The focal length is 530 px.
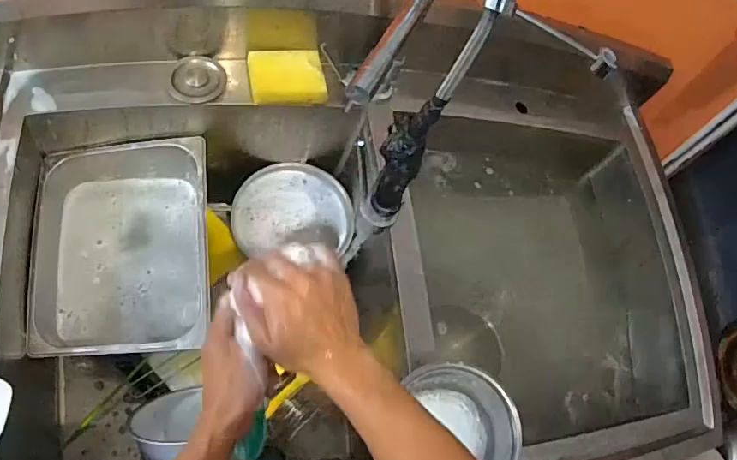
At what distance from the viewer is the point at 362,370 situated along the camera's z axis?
16.86 inches

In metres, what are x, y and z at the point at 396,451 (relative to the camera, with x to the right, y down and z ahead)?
(0.028, 0.179, 0.404)

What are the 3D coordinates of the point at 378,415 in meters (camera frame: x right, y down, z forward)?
(0.011, 0.150, 0.412)

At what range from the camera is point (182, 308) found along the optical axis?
761 millimetres

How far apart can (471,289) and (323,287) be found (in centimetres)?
56.7

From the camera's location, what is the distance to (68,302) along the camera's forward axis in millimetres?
691

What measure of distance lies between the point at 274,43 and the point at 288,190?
0.250 metres

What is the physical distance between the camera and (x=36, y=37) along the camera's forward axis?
635 millimetres

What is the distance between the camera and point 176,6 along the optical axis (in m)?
0.672

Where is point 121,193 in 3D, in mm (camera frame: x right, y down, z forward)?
(-397, -67, 787)

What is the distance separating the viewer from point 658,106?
1.007m

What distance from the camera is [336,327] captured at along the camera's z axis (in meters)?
0.438

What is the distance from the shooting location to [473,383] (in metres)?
0.602

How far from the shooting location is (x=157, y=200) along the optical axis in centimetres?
80.8
